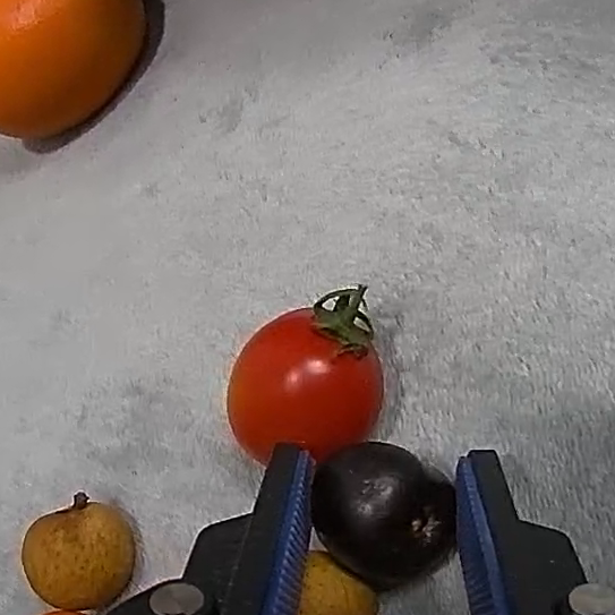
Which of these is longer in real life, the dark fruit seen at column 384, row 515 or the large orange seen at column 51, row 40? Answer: large orange
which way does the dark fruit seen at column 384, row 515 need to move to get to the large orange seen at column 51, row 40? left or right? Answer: left
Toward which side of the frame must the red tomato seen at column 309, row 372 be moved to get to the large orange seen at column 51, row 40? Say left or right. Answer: left
